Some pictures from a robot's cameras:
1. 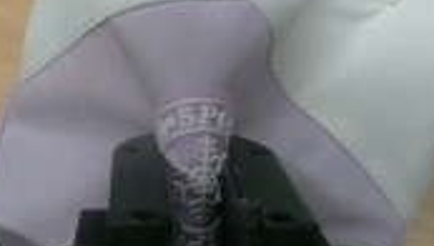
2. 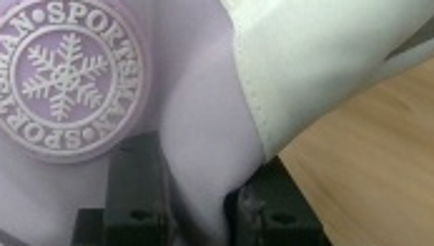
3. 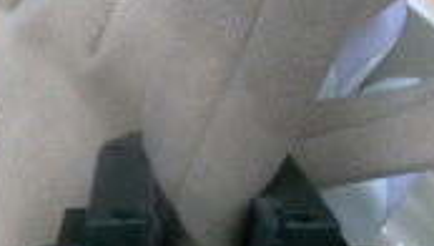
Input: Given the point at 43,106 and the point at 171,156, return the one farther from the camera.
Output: point at 43,106
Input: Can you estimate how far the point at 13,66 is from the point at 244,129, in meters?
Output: 0.064
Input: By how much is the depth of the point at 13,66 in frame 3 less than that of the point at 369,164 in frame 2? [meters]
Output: 0.146
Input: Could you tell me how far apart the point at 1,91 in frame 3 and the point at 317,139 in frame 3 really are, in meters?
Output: 0.068
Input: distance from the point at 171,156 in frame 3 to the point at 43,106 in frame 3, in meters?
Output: 0.046
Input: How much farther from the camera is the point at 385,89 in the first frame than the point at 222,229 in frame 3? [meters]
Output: 0.024
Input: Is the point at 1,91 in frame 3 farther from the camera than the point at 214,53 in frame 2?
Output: Yes.
